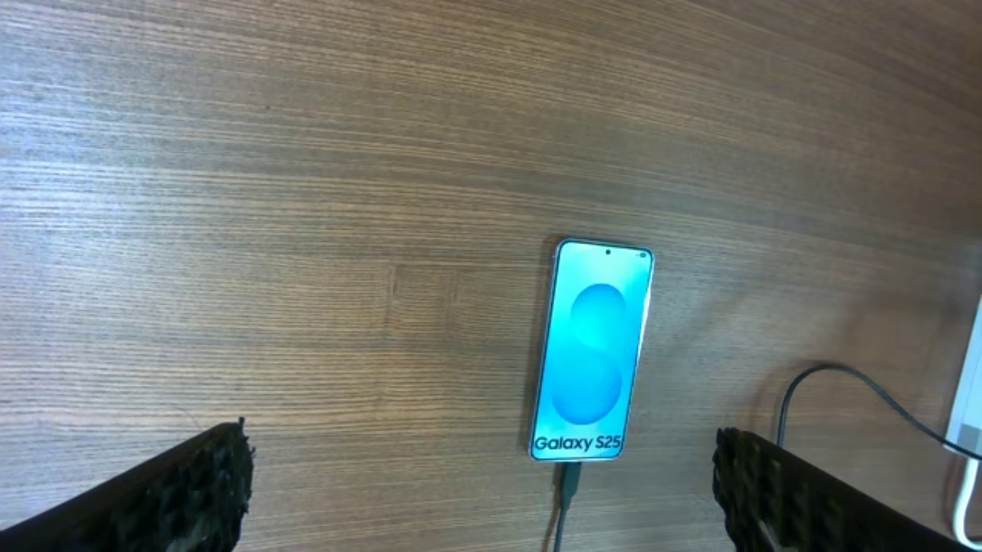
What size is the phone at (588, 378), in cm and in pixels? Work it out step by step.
True span ≈ 14.6 cm
Edge pixels: (577, 461), (606, 244)
Span in pixels = √((606 - 577)² + (461 - 244)²) = 219 px
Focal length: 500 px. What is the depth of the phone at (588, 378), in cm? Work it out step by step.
Distance from the camera = focal length × true span / span in pixels = 500 × 14.6 / 219 = 33.3 cm
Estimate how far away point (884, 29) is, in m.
0.38
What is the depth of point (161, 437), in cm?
26.2
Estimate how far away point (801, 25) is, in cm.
35.2
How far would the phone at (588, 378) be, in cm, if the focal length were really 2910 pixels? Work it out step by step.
Distance from the camera = focal length × true span / span in pixels = 2910 × 14.6 / 219 = 194.0 cm
